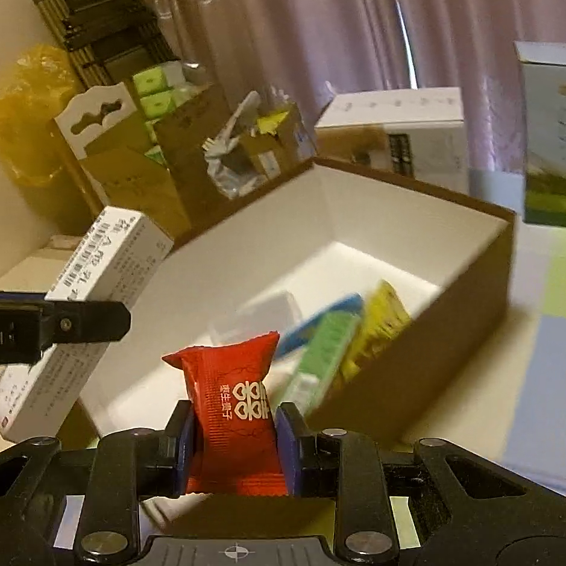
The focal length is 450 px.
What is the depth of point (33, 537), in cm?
5.5
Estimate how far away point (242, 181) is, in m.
1.13
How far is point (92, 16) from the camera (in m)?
1.43
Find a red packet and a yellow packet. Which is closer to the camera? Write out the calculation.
Red packet: pixel (235, 457), depth ≈ 12.9 cm
Yellow packet: pixel (386, 316), depth ≈ 37.5 cm
Depths: 12.9 < 37.5
Answer: red packet
